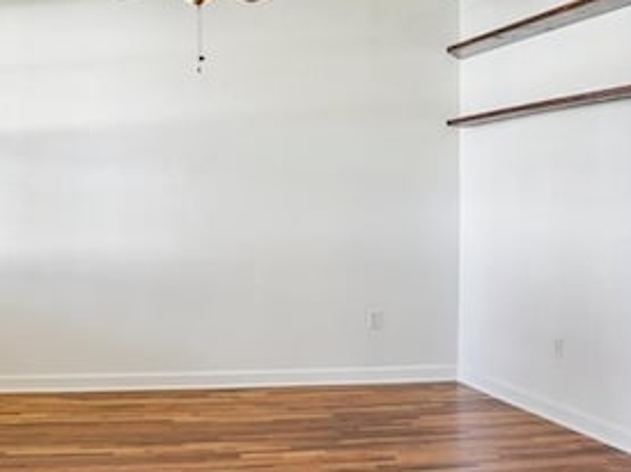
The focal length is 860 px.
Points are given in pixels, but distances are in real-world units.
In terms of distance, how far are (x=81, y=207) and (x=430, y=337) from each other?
2.38 metres

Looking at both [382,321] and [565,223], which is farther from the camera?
[382,321]

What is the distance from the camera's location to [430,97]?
5635 mm

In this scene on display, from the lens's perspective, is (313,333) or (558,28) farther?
(313,333)

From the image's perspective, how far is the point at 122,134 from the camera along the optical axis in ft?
17.2

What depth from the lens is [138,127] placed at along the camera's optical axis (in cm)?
527

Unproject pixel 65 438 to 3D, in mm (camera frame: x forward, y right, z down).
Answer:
(4205, -1232, 996)

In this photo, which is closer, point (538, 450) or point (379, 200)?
point (538, 450)

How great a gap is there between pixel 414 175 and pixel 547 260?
1.17 metres

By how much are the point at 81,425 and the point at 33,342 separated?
3.15ft

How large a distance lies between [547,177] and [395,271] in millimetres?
1267

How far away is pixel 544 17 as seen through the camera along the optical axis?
4454 mm

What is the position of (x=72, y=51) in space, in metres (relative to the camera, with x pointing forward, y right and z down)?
(5.18, -1.50, -1.14)

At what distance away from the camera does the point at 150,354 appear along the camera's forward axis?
210 inches

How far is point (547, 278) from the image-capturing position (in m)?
4.80

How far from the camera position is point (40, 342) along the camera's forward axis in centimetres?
521

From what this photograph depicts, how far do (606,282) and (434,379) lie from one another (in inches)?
65.7

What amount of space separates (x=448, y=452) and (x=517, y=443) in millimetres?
395

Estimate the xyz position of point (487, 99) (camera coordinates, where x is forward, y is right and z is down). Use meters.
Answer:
(5.35, 1.05, -0.84)

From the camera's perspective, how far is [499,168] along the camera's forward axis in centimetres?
526

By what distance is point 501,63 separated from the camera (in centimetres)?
520
